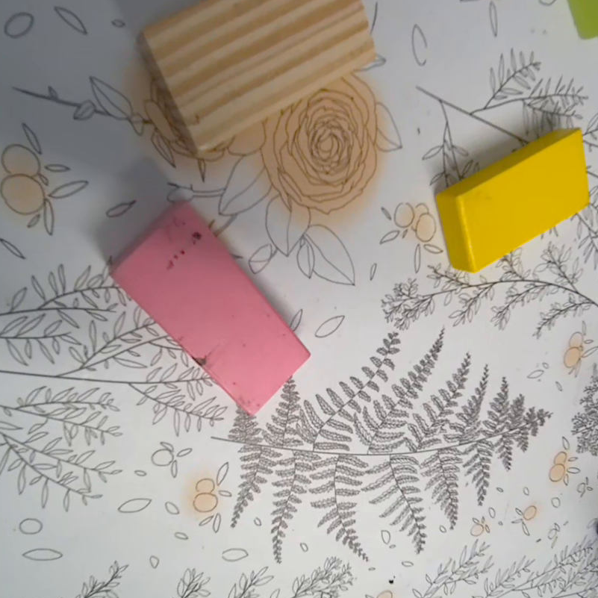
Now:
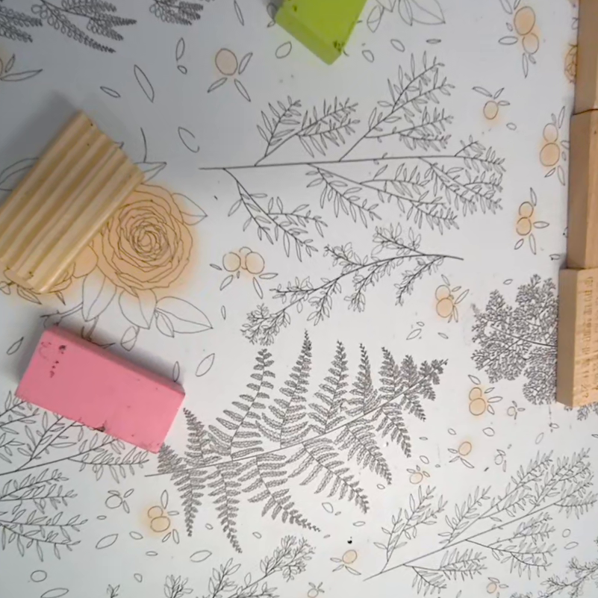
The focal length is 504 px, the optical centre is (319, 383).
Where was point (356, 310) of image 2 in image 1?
[497, 326]
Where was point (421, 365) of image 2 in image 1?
[528, 410]
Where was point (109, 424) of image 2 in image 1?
[212, 358]
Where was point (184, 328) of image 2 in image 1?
[325, 271]
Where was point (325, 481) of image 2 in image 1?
[395, 507]
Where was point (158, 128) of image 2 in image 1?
[394, 13]
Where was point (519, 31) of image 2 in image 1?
out of view
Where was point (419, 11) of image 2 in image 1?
out of view
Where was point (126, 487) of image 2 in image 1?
[184, 444]
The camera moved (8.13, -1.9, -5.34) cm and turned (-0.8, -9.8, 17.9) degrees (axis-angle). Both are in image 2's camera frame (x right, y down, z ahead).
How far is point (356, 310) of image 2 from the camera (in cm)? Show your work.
Match in image 1: (497, 326)
Lens distortion: small
Without the rotation = (497, 326) rotated by (0.8, 9.8, -17.9) degrees = (570, 244)
Shift in x = 570 - 356 = 214 px
Pixels from centre = 570 - 319 = 251 px
Depth = (focal length * move right - pixels from centre * move ahead) / shift = (504 * 8.13 - 251 * (-5.34)) / 214 = (4097.52 - (-1340.34)) / 214 = 5437.86 / 214 = 25.4 cm
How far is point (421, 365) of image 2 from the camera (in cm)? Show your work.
Match in image 1: (528, 410)
Lens distortion: small
Without the rotation = (528, 410) rotated by (0.8, 9.8, -17.9) degrees = (633, 319)
Shift in x = 633 - 421 = 212 px
Pixels from centre = 633 - 319 = 314 px
Depth = (focal length * move right - pixels from centre * move ahead) / shift = (504 * 8.13 - 314 * (-5.34)) / 212 = (4097.52 - (-1676.76)) / 212 = 5774.28 / 212 = 27.2 cm
